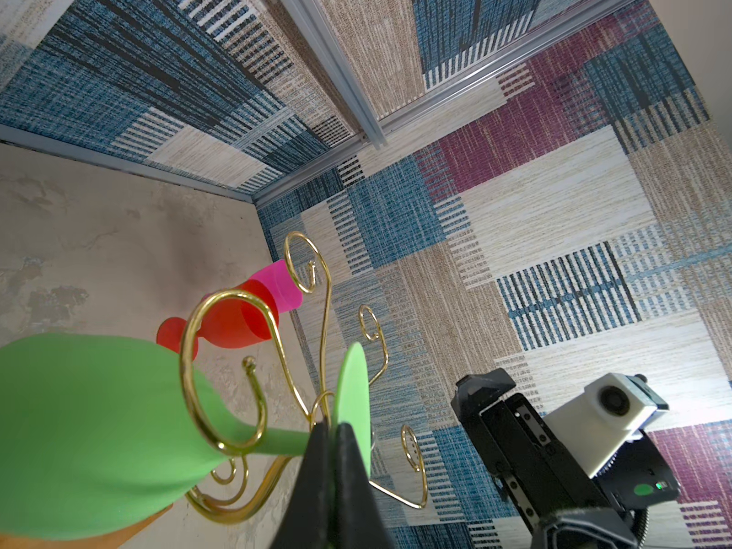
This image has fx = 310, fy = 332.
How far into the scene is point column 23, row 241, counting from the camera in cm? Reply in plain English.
It's 31.2 cm away.
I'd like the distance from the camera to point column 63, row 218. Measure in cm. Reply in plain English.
I'd say 35.9 cm.
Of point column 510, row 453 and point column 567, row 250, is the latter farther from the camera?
Yes
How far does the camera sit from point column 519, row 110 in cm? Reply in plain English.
Roughly 70.9 cm from the viewpoint.
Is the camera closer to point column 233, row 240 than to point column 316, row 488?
No
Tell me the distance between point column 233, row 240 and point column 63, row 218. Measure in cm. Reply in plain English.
I'd say 32.9 cm.
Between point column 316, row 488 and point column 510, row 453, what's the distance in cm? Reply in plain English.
approx 30.6 cm
